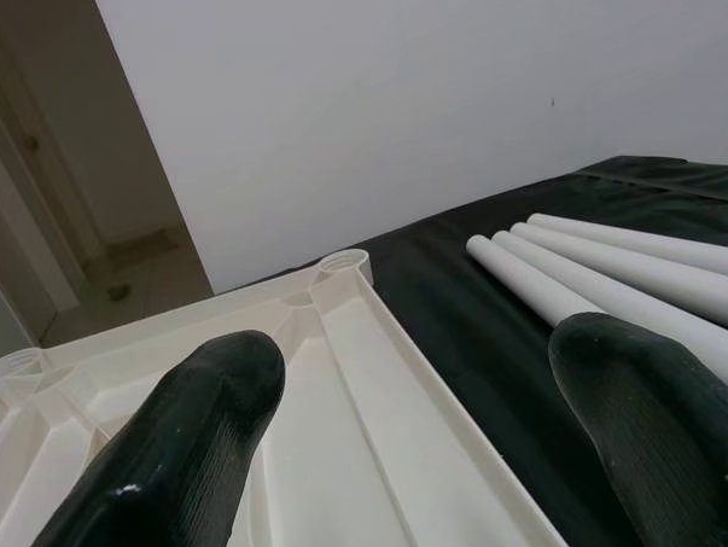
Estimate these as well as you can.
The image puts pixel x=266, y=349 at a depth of 9 cm.
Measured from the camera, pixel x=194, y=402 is 7 cm away.
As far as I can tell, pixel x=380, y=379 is 33 cm from the camera.
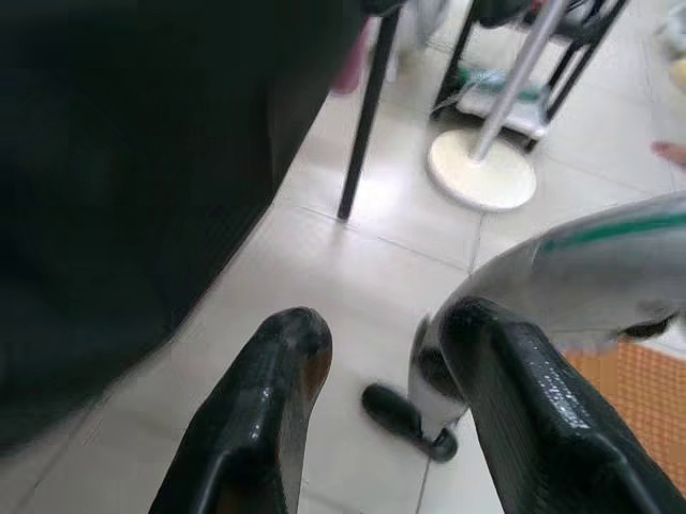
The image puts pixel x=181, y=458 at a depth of 6 cm.
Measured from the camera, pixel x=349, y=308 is 89 cm away.
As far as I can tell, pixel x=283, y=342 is 8 cm from the camera.
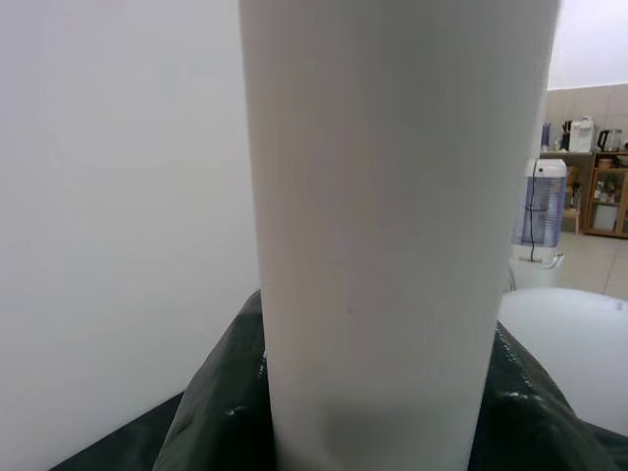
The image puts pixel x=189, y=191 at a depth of 53 cm.
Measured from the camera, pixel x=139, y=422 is 52 cm away.
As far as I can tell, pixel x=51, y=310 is 42 cm from the camera.
